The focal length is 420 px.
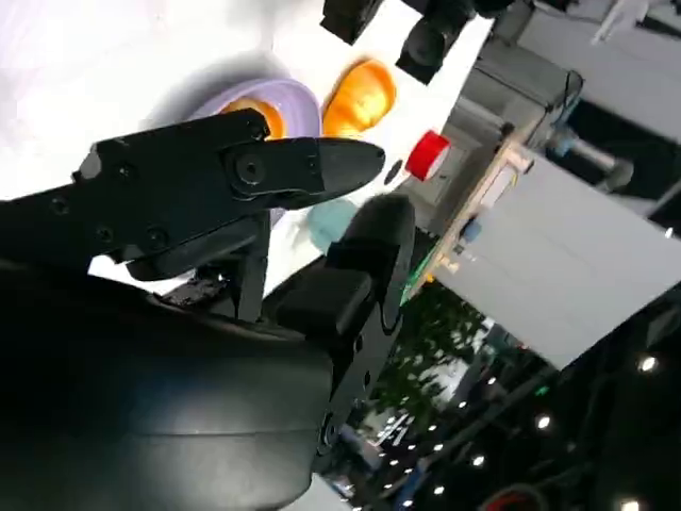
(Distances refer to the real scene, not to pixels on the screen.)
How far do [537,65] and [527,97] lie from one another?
30.0 centimetres

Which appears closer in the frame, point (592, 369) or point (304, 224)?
point (304, 224)

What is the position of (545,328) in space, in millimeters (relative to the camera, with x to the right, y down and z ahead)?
(1222, 411, 2479)

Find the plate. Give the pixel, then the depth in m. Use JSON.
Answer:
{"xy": [292, 99], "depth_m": 0.349}

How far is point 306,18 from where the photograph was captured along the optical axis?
1.055 feet

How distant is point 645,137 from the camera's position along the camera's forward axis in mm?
2264

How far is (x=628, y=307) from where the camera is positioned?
216.2cm

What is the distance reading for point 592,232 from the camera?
2068mm

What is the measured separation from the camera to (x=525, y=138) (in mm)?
2033

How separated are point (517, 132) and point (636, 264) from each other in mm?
890

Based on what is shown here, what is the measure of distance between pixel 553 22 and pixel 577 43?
0.167m

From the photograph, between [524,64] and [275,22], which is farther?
[524,64]

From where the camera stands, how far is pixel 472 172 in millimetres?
2059

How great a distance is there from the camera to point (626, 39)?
211.5cm

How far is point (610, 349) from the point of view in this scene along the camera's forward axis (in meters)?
3.429

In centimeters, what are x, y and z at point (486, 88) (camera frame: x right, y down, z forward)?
(76.8, -90.0, 218.0)

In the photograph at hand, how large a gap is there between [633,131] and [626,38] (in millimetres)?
481

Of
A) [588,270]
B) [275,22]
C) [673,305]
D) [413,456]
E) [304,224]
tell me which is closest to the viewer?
[275,22]
